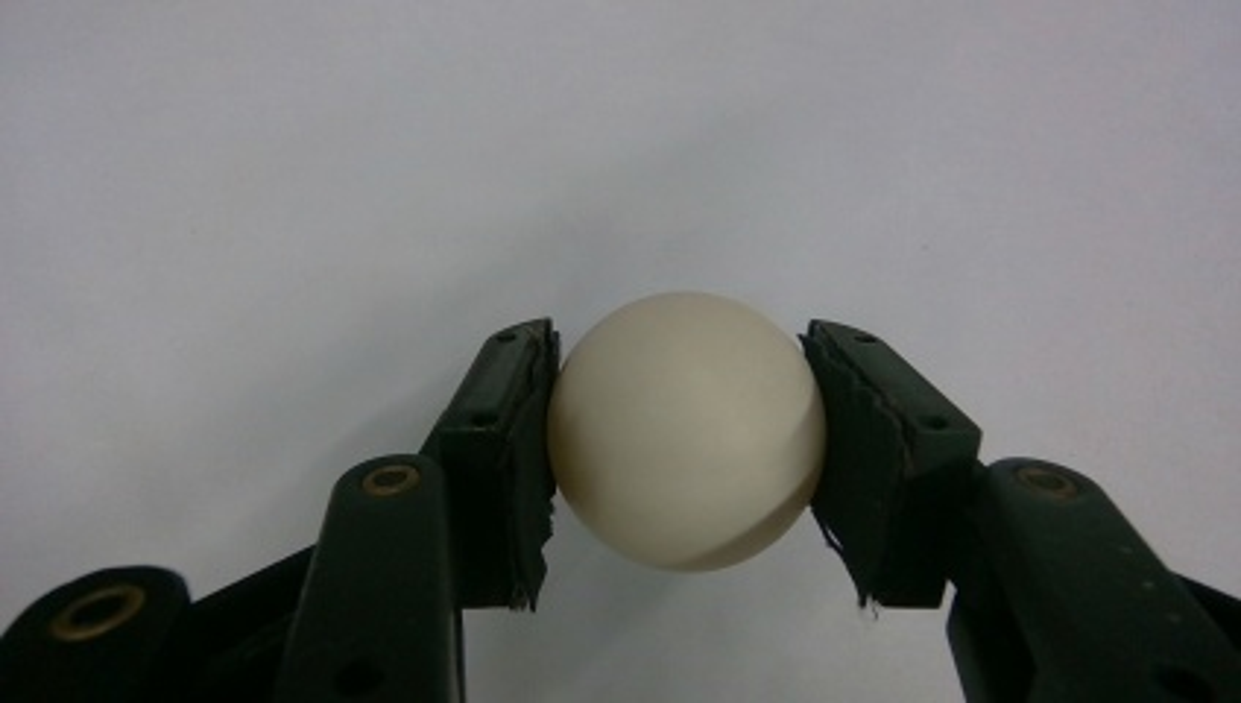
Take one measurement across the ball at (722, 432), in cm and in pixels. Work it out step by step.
Physical size ≈ 3.7 cm
Edges: (548, 432), (823, 432)
Size in pixels = 823 - 548 = 275 px
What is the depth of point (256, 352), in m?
0.161
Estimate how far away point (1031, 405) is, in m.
0.156
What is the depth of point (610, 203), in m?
0.172
